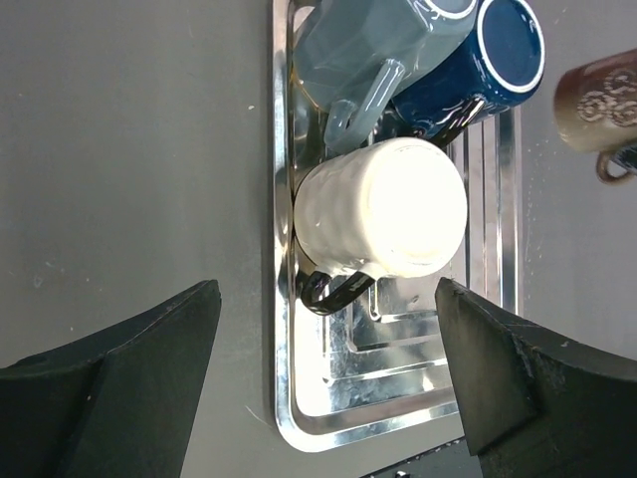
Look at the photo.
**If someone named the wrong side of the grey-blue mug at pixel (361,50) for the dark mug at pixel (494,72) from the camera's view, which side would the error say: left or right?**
left

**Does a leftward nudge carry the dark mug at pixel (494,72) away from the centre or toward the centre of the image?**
toward the centre

